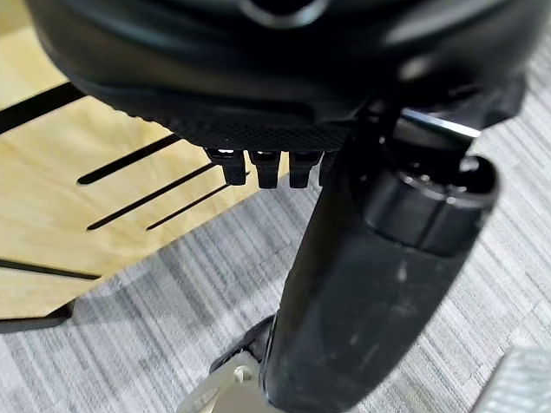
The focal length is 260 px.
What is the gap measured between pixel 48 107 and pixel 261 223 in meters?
0.478

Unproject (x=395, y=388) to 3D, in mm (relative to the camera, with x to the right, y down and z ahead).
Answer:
(256, 389, 535)

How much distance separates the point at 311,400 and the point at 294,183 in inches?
4.35

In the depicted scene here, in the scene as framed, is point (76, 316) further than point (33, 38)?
Yes

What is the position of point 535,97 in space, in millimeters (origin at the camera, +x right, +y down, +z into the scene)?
(869, -364, 843)

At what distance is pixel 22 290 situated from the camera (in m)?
0.345

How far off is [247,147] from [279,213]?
1.829 feet

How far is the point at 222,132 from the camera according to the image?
7.1 cm

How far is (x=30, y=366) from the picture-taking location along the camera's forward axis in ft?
1.670

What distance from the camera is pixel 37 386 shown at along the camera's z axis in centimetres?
49.9

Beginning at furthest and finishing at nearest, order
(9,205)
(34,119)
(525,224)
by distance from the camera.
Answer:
(525,224) > (9,205) > (34,119)

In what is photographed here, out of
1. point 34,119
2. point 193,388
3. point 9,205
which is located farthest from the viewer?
point 193,388

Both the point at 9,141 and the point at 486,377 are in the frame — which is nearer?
the point at 9,141

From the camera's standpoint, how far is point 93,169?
0.802 feet

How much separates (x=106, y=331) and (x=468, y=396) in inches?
30.71

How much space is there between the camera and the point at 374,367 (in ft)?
0.233

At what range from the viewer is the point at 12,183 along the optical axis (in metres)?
0.206

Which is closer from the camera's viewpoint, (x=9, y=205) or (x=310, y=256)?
(x=310, y=256)

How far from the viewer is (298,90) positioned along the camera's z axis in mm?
50

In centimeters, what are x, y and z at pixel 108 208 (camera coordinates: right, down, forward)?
(-18.9, 0.3, 30.9)

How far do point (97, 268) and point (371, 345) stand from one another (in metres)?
0.479

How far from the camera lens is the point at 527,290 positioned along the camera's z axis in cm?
62.6

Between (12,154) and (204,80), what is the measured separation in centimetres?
21.6
